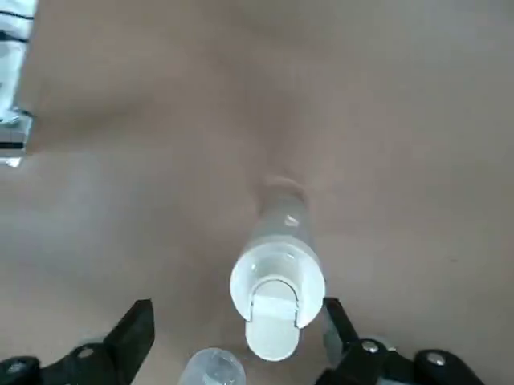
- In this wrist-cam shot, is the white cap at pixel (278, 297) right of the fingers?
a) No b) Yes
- b) Yes
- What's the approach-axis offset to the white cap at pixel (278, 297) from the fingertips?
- 8 mm
